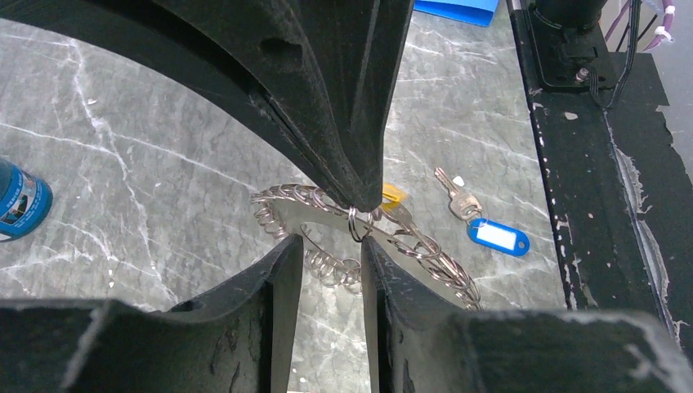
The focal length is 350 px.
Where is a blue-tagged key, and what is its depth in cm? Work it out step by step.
Position in the image: (494, 235)
Opposite edges: (468, 226), (529, 247)
Apparent size = sqrt((529 - 468)^2 + (247 - 226)^2) = 65 px
True size: about 5.0 cm
Distance = focal length * true size / apparent size = 350 * 5.0 / 65 = 26.9 cm
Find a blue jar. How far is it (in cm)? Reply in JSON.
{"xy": [24, 190], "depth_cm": 29.9}
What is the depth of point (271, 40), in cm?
6.9
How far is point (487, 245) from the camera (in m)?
0.282
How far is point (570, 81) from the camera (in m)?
0.337
